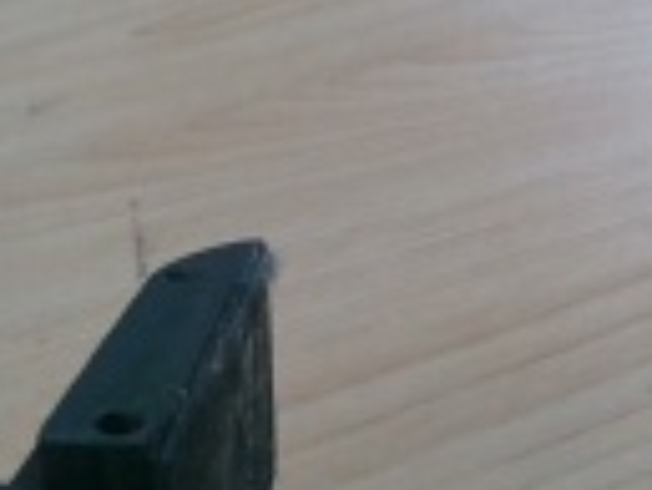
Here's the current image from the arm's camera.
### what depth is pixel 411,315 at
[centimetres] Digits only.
24

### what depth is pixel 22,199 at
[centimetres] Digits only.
29

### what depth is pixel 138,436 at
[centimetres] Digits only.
7

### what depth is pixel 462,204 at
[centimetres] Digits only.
26

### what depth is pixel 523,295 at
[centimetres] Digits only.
24

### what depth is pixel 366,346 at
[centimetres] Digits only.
24

